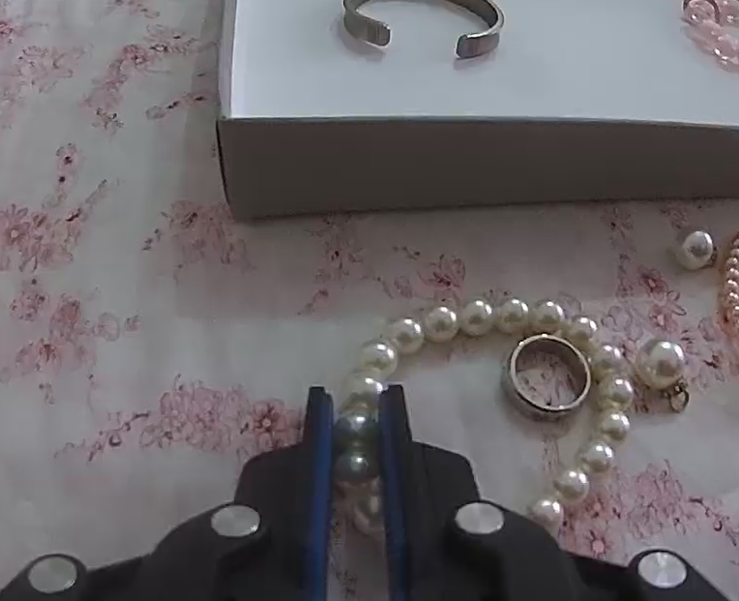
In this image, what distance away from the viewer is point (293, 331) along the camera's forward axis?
14.5 centimetres

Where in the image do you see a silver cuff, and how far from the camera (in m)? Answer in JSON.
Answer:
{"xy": [422, 11], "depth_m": 0.241}

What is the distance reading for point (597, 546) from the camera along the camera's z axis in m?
0.118

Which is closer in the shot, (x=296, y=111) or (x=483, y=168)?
(x=483, y=168)

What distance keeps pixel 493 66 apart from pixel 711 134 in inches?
3.77

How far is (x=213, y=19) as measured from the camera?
23.2cm

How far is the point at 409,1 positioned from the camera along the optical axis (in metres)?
0.245

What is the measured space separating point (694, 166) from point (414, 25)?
0.431 feet

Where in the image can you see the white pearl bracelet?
(514, 317)

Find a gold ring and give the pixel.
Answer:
[547,375]

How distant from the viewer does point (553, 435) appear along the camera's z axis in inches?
5.25

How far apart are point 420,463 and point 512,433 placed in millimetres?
49

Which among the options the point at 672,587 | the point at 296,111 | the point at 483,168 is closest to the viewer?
the point at 672,587

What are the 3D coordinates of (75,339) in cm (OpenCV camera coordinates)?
(-7.5, 1.1, 13.9)

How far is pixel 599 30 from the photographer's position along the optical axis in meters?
0.249

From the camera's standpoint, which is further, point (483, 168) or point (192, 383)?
point (483, 168)

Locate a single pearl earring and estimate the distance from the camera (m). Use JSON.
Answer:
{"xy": [697, 248], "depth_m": 0.162}

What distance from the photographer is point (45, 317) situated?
0.463 feet

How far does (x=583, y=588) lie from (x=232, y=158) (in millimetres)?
123

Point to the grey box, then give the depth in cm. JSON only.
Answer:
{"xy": [552, 185], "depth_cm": 16.7}

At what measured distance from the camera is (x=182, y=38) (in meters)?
0.223

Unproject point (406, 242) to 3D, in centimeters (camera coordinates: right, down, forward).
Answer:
(1.0, -1.6, 16.5)
